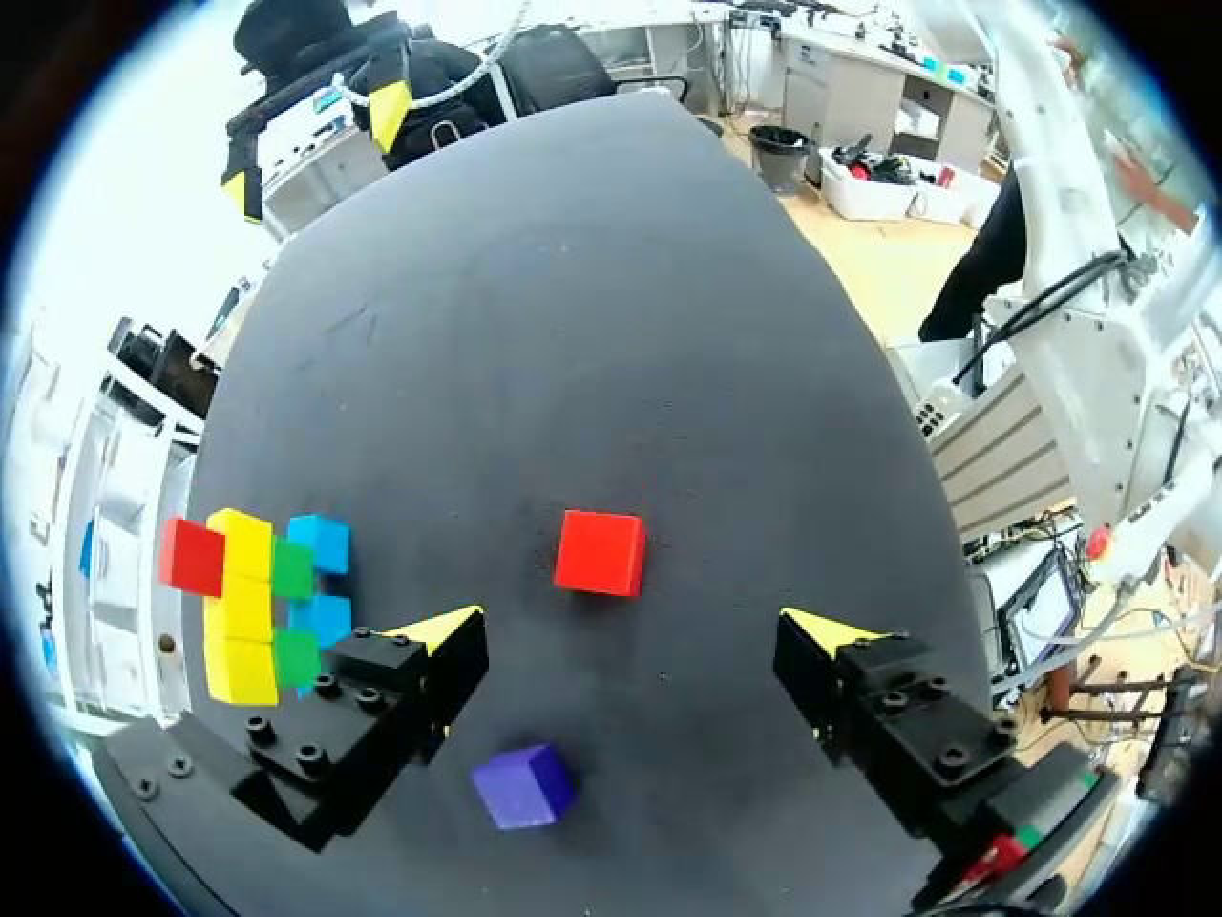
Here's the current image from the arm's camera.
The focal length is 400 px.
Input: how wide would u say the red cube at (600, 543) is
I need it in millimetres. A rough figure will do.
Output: About 32 millimetres
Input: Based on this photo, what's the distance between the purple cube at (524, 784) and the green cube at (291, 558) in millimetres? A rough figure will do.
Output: About 157 millimetres
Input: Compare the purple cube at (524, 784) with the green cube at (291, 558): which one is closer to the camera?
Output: The purple cube
